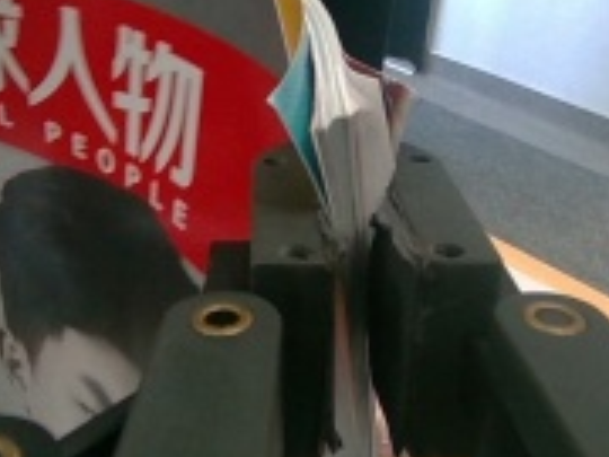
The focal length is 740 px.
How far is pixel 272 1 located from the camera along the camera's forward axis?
10.2 cm

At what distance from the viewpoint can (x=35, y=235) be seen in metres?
0.177

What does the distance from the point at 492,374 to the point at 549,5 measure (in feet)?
6.381

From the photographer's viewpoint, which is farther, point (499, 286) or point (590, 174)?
point (590, 174)

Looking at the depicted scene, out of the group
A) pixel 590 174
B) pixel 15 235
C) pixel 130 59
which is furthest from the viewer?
pixel 590 174

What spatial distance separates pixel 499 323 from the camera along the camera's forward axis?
0.231 ft

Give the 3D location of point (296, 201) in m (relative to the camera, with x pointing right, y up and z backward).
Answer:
(-0.001, 0.003, -0.090)

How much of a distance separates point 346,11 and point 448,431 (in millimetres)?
1637

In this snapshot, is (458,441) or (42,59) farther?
(42,59)

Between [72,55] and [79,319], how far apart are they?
0.070 metres

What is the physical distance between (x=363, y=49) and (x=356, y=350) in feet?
5.324

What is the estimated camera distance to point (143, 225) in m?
0.159

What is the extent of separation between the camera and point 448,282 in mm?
76

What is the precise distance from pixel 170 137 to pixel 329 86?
0.189 ft

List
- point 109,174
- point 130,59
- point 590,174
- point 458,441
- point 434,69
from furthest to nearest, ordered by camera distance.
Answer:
1. point 434,69
2. point 590,174
3. point 109,174
4. point 130,59
5. point 458,441

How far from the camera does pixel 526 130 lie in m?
1.943

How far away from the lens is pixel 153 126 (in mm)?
141

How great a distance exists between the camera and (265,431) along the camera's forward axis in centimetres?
5.8

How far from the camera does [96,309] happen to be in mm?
178

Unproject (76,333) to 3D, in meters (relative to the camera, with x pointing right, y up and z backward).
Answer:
(-0.058, -0.026, -0.186)

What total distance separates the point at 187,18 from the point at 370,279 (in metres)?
0.055

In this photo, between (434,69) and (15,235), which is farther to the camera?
(434,69)

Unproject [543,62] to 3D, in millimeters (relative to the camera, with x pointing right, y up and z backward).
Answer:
(623, 436, -1914)
